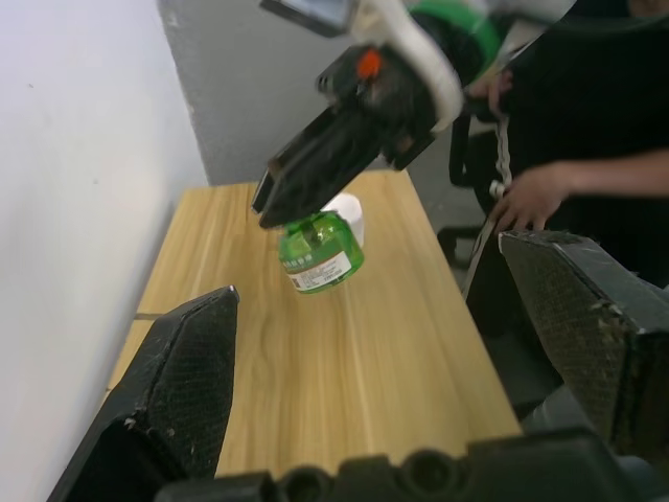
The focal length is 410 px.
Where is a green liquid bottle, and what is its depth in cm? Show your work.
Position in the image: (319, 253)
Endpoints: (285, 268), (352, 233)
Span in pixels = sqrt((352 - 285)^2 + (268 - 233)^2) = 76 px
True span: about 4.1 cm
Distance = focal length * true span / span in pixels = 410 * 4.1 / 76 = 22.1 cm
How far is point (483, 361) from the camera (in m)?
0.31
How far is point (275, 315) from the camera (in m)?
0.35
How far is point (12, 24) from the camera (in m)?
0.27
